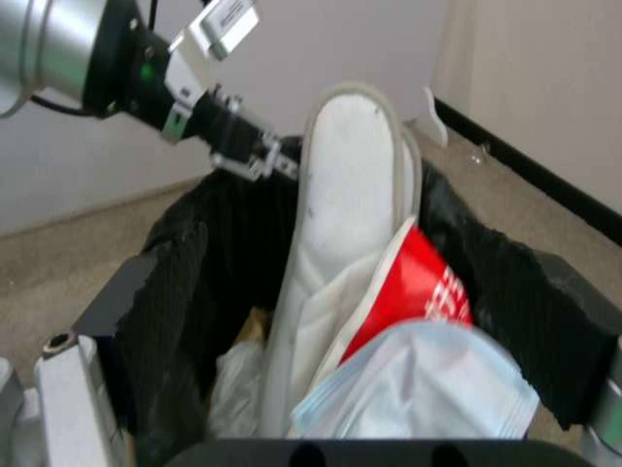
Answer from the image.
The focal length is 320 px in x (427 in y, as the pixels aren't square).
> If you measured from the camera, how much farther would the surface at [267, 42] be than the surface at [232, 124]?
A) 19.6 inches B) 30.1 inches C) 46.2 inches D) 71.0 inches
A
> Is the surface at [374, 297] nearer to the point the photo was taken from than the surface at [322, 265]?
A) No B) Yes
B
> how much farther is the surface at [484, 91] compared to the surface at [15, 303]
A) 11.0 inches B) 18.7 inches C) 32.0 inches
B
